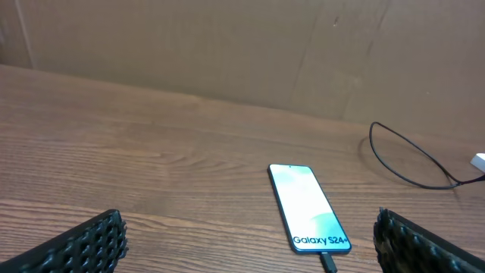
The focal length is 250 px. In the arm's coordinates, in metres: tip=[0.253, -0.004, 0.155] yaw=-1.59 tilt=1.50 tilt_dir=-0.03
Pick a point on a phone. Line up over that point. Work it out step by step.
Phone: at (317, 236)
Going straight down, the gripper lands: below the picture
Error right in the picture ≈ 0.122 m
Error up in the picture ≈ 0.131 m
Picture right, in the arm's axes = (cos(yaw), sin(yaw)) = (cos(-1.59), sin(-1.59)) = (-0.019, -1.000)
Picture up, in the arm's axes = (-sin(yaw), cos(yaw)) = (1.000, -0.019)
Move = error right · picture right + error up · picture up = 0.122 · (-0.019, -1.000) + 0.131 · (1.000, -0.019) = (0.129, -0.124) m
New position = tip + move = (0.253, -0.004) + (0.129, -0.124) = (0.382, -0.128) m
Distance to move = √(0.129² + (-0.124)²) = 0.179 m
Lined up to begin with (within 0.02 m)? 0.179 ≥ 0.02, so no
